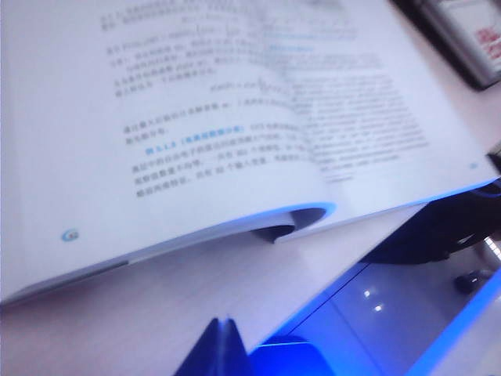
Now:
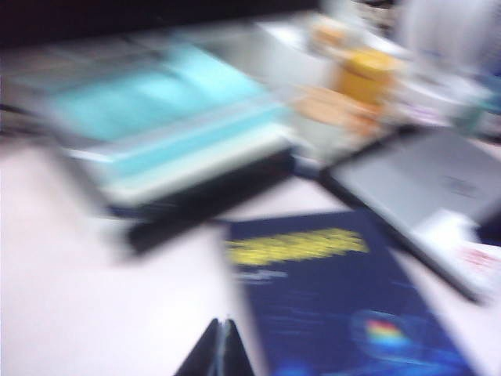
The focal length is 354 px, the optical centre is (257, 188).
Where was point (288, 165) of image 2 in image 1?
out of view
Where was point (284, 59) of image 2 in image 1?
out of view
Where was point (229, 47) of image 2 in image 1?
out of view
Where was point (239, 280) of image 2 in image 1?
out of view
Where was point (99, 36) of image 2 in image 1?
out of view
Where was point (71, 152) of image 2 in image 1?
out of view
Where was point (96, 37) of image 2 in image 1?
out of view
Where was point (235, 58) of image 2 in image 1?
out of view
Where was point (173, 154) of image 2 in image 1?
out of view
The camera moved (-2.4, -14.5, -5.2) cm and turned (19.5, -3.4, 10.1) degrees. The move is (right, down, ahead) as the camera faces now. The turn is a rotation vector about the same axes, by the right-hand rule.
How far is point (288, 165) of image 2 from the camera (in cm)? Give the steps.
In image 1: out of view, so can't triangulate
Estimated depth ≈ 49.0 cm
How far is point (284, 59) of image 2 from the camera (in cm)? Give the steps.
In image 1: out of view, so can't triangulate
Estimated depth ≈ 60.5 cm
